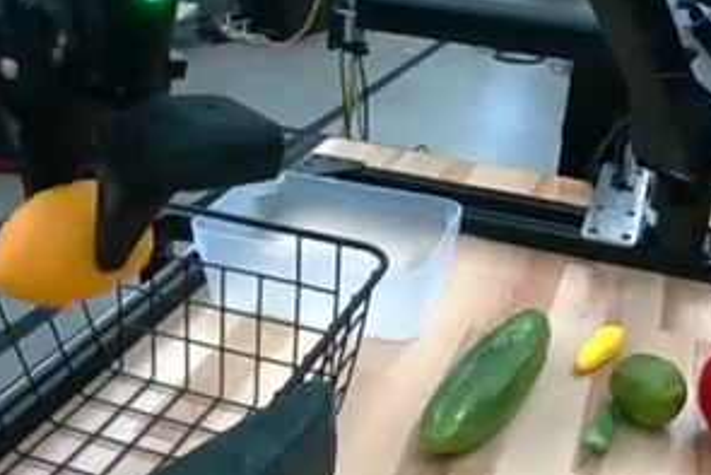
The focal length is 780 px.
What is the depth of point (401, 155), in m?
0.899
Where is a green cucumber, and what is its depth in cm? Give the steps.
Pixel: (488, 382)
Edges: (460, 358), (515, 413)
Size in the image = sqrt((515 - 460)^2 + (413 - 358)^2) = 78 px
True size ≈ 4.9 cm
Distance = focal length * true size / size in the image = 780 * 4.9 / 78 = 49.0 cm
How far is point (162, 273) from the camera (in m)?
0.599
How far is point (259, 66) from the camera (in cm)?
403.3
